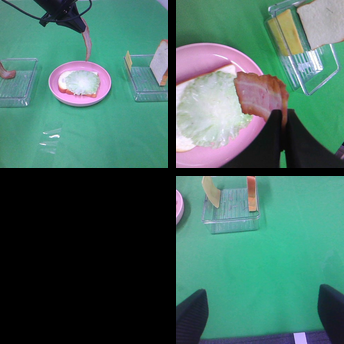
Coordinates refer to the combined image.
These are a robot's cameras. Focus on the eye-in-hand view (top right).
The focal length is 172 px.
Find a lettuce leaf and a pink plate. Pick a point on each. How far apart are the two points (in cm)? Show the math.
Lettuce leaf: pixel (208, 104), depth ≈ 26.5 cm
Pink plate: pixel (205, 52), depth ≈ 28.0 cm
Gap in the image plane ≈ 8.2 cm
Depth gap = 28.0 - 26.5 = 1.5 cm
Straight-line distance = √(gap in the image plane² + depth gap²) = √(8.2² + 1.5²) = 8.3 cm
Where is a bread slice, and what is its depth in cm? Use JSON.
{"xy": [177, 102], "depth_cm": 24.4}
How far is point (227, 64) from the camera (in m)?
0.306
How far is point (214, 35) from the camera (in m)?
0.307
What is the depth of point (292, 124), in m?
0.095
